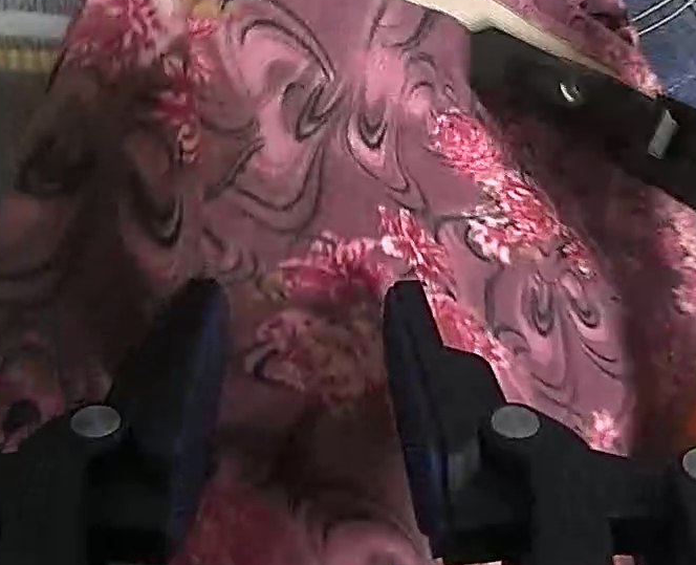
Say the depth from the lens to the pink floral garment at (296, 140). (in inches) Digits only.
5.6

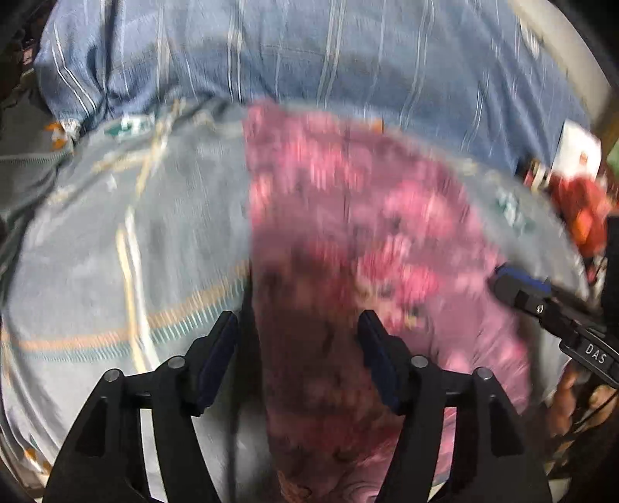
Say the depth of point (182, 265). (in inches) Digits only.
5.6

